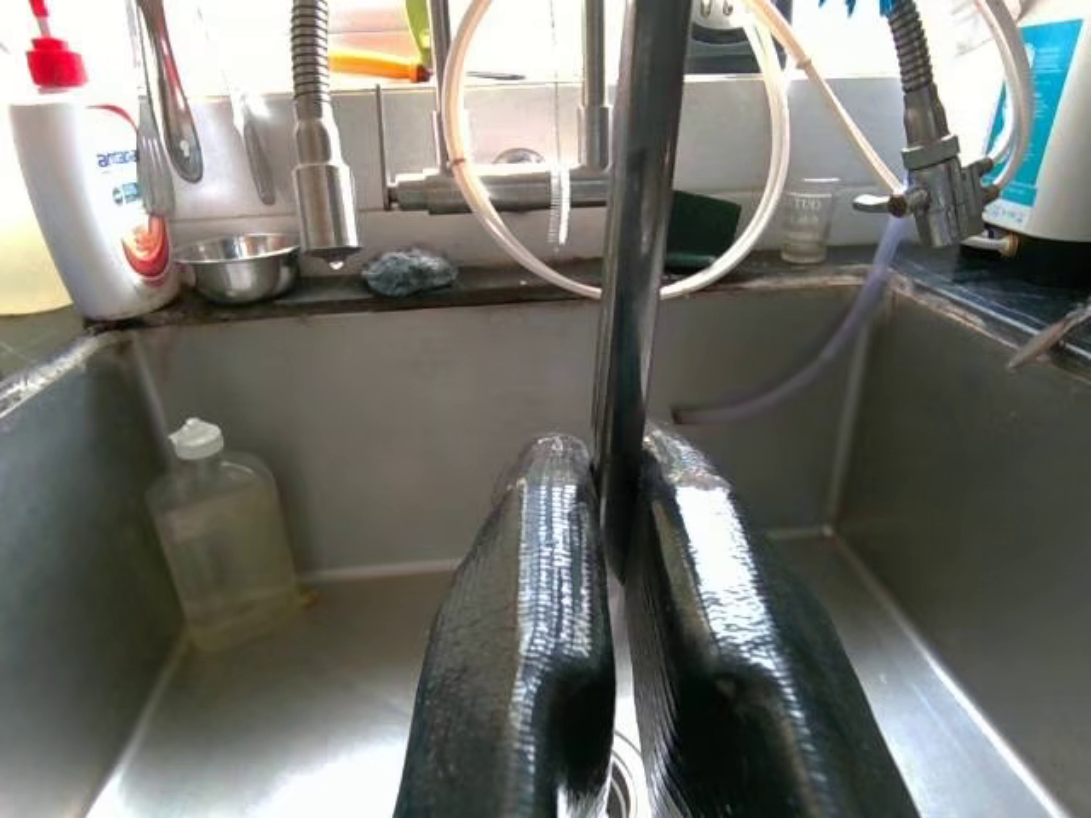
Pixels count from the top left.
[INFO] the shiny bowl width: 0.07 metres.
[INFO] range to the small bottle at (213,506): 0.45 metres.
